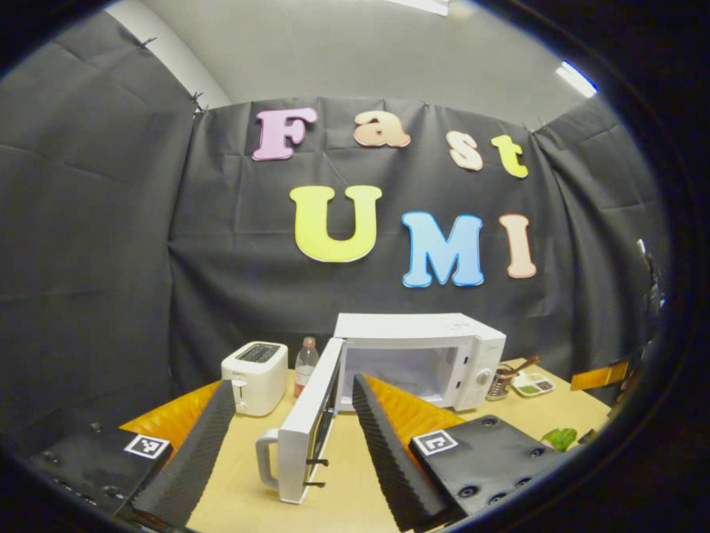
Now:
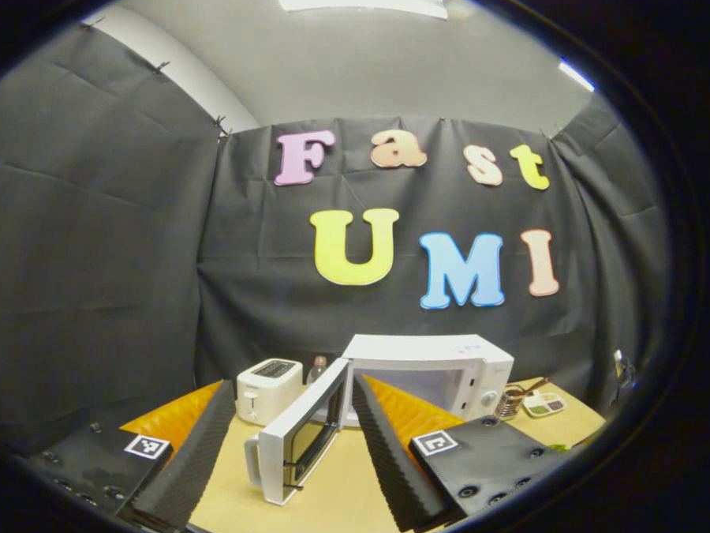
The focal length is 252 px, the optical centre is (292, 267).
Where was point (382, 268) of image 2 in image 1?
[364, 245]
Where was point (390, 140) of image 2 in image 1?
[373, 120]
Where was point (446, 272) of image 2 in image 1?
[427, 251]
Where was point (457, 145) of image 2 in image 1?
[440, 130]
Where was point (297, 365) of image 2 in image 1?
[282, 348]
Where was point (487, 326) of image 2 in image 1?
[468, 305]
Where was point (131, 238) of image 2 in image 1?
[100, 214]
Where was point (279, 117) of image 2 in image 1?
[256, 95]
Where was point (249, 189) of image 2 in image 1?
[225, 164]
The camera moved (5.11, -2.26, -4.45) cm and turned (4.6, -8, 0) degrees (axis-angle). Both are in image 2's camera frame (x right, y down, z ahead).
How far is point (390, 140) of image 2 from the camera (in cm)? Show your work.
Match in image 1: (373, 120)
Lens distortion: too large to triangulate
Depth by eye: about 102.7 cm
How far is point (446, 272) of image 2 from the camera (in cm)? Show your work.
Match in image 1: (427, 251)
Lens distortion: too large to triangulate
Depth by eye: about 83.6 cm
